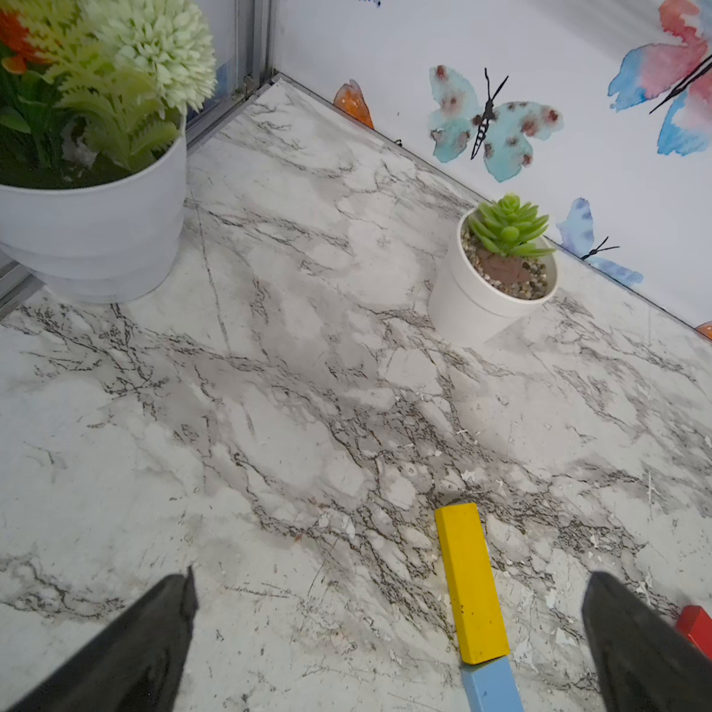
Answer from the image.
Input: How far ahead of the fingertips, in the direction they point, is the red bar located at (697, 626)?
A) 20.8 cm
B) 12.7 cm
Output: B
Input: Looking at this wrist-camera photo, should the end effector go up or down to be pointed right at the red bar located at (697, 626)?
A) up
B) down
Output: B
Input: Looking at the gripper, is the red bar located at (697, 626) off to its left or its right?
A) right
B) left
Output: A
Input: How much up-down offset separates the yellow bar located at (479, 624) from the TCP's approach line in the tool frame?
A) 17.5 cm down
B) 17.5 cm up
Output: A
Input: The yellow bar located at (479, 624) sits on which side of the fingers, left or right?
A) right
B) left
Output: A
Input: The yellow bar located at (479, 624): how far in front of the fingers, along the direction the hand points?
A) 9.9 cm
B) 6.3 cm
Output: A
